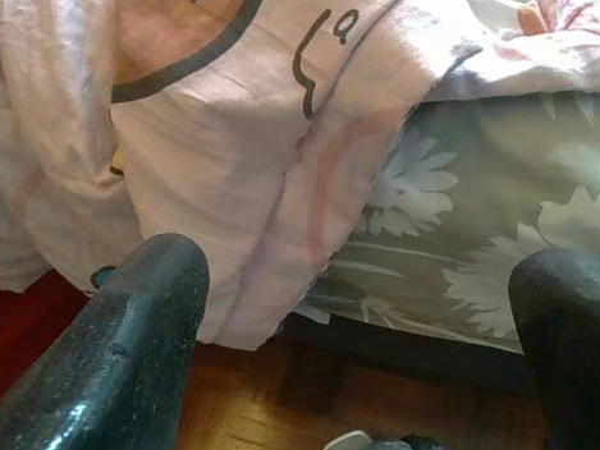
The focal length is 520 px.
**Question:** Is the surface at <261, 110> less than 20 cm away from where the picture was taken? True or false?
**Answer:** False

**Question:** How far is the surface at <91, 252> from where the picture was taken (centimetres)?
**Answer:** Roughly 43.5 cm

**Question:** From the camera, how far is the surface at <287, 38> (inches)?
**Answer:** Roughly 10.7 in

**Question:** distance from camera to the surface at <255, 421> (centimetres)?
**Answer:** Roughly 65.0 cm

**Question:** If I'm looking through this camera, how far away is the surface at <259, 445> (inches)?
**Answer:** Roughly 25.1 in

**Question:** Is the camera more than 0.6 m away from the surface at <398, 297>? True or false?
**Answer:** False

